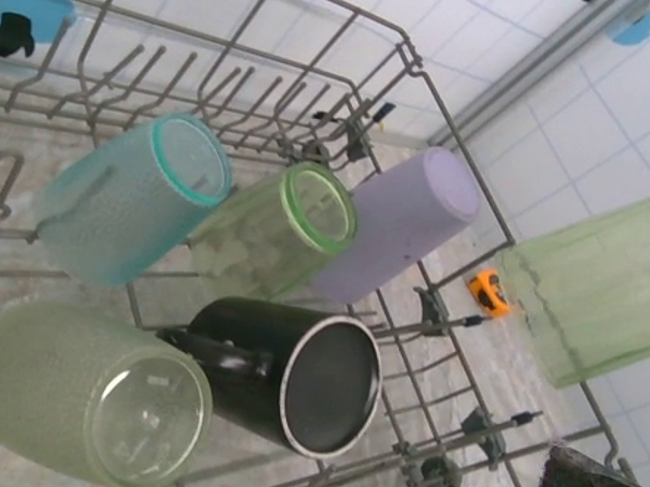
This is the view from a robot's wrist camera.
Which vertical edge of the picture, right or left, is nearest to the pale green cup at (x=625, y=283)? Answer: Right
If the camera image is displayed rotated a half-turn, which side, left or right, would the lavender cup at (x=398, y=217) be on relative to the pale green cup at (x=625, y=283)? Answer: Right
